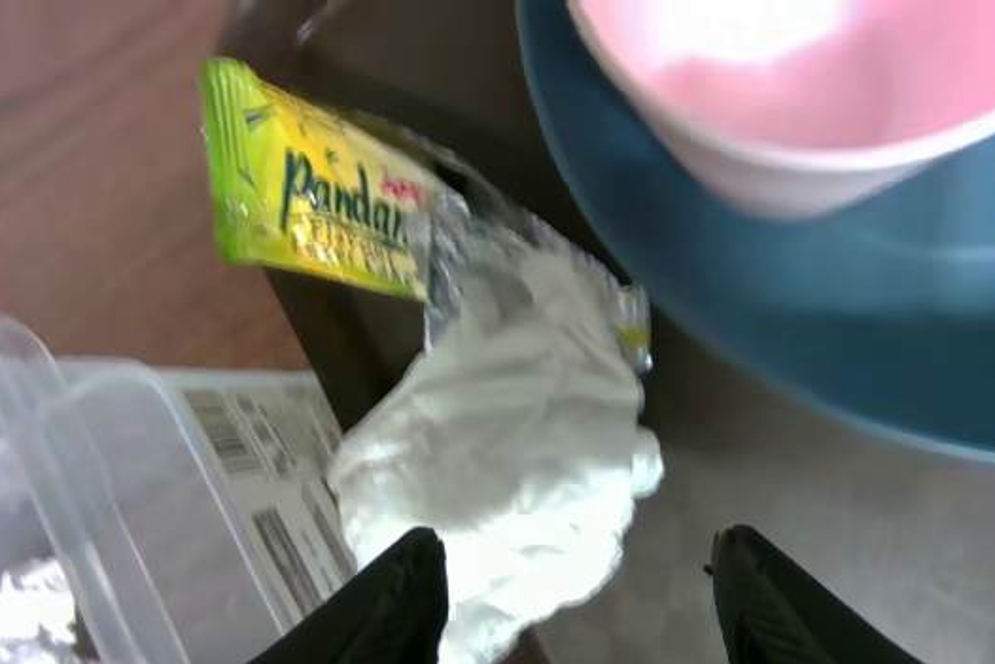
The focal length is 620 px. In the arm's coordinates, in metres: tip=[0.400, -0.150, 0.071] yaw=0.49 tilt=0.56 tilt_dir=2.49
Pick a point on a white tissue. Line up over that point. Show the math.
White tissue: pixel (504, 454)
Where the gripper would land: (630, 489)
Gap right in the image ≈ -0.028 m
Gap up in the image ≈ 0.008 m
Image right, in the arm's axes = (cos(yaw), sin(yaw)) = (cos(0.49), sin(0.49)) = (0.882, 0.471)
Image up, in the arm's axes = (-sin(yaw), cos(yaw)) = (-0.471, 0.882)
Move = gap right × image right + gap up × image up = -0.028 × (0.882, 0.471) + 0.008 × (-0.471, 0.882) = (-0.028, -0.006) m
Goal = tip + move = (0.400, -0.150) + (-0.028, -0.006) = (0.372, -0.156) m
Length of the move = √((-0.028)² + (-0.006)²) = 0.029 m
Lined up before the move (within 0.02 m)? 0.029 ≥ 0.02, so no
